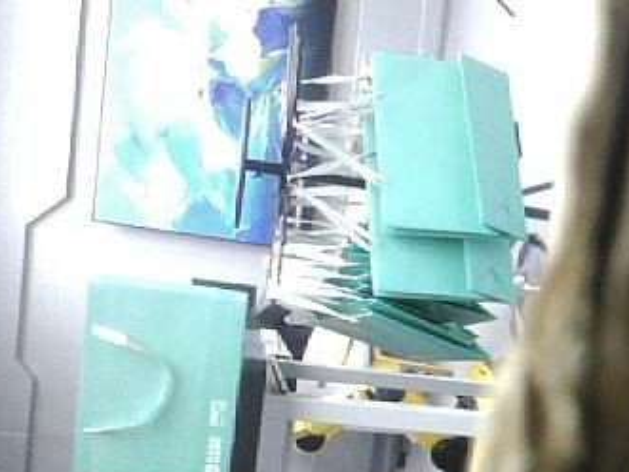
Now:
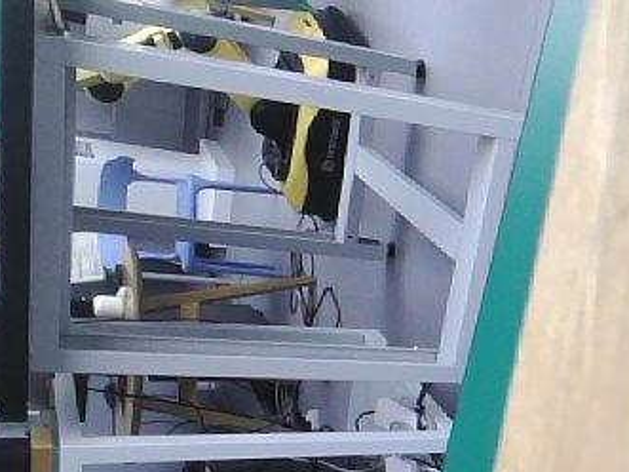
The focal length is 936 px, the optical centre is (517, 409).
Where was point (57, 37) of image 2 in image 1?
[281, 397]
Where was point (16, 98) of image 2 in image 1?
[243, 448]
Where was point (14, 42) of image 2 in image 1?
[246, 404]
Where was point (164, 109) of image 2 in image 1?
[355, 456]
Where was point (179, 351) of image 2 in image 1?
out of view
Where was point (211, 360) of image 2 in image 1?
out of view
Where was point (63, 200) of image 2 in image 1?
out of view
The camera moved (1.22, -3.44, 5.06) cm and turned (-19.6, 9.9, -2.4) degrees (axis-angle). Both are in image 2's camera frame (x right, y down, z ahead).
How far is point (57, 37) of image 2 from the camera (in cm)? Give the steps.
Match in image 1: (281, 397)
Lens distortion: too large to triangulate
Depth ≈ 178.9 cm
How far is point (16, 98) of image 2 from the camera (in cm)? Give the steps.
Match in image 1: (243, 448)
Lens distortion: too large to triangulate
Depth ≈ 176.2 cm
